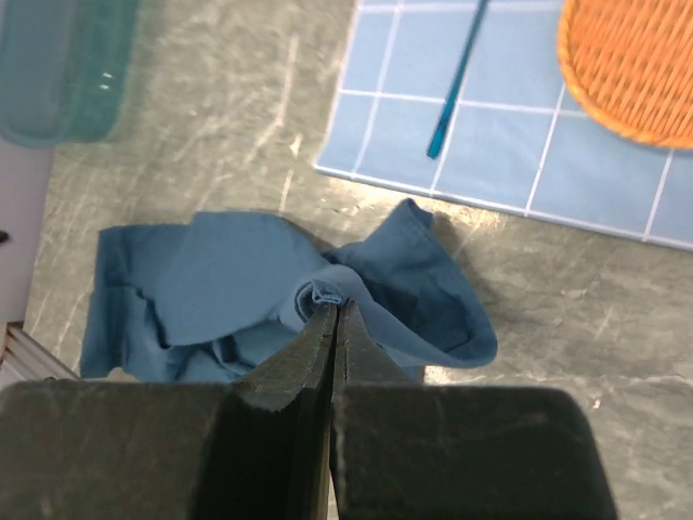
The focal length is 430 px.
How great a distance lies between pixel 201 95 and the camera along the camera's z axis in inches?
21.08

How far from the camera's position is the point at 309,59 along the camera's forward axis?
45.4 cm

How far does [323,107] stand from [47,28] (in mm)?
545

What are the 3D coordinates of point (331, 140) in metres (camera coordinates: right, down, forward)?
(-0.024, -0.120, 0.435)

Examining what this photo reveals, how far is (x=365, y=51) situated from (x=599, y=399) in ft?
1.216

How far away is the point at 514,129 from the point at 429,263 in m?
0.131

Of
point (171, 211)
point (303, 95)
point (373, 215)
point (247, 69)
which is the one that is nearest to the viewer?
point (373, 215)

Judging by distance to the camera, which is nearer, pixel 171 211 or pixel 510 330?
pixel 510 330

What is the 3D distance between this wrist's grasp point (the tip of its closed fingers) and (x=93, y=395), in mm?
117

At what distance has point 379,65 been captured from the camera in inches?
16.23

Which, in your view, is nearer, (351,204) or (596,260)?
(596,260)

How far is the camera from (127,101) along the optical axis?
612 mm

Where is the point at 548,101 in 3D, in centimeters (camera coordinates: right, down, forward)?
(15.5, -12.5, 33.7)

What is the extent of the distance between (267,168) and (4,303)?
24.00 inches

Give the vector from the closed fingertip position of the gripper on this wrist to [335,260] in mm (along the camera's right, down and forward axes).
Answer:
(-14, -16, 267)

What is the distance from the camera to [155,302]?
1.794ft

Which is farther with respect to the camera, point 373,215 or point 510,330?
point 373,215

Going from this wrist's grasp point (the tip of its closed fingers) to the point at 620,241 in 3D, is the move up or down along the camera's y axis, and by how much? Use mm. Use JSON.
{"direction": "up", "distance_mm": 31}

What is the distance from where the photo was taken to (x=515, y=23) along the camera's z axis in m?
0.351

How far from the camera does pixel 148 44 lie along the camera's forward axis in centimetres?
59.1

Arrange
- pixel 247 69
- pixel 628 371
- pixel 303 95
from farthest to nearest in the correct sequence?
pixel 247 69, pixel 303 95, pixel 628 371

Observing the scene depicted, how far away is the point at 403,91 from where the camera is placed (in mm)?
400

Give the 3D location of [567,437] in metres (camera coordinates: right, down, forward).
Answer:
(0.016, 0.013, 0.031)

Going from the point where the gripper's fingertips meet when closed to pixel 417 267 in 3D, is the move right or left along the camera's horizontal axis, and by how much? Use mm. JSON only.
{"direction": "right", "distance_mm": 60}

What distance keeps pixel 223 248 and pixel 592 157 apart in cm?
38.6

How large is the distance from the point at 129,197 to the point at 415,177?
434 mm

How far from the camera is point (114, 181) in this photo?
2.043 ft
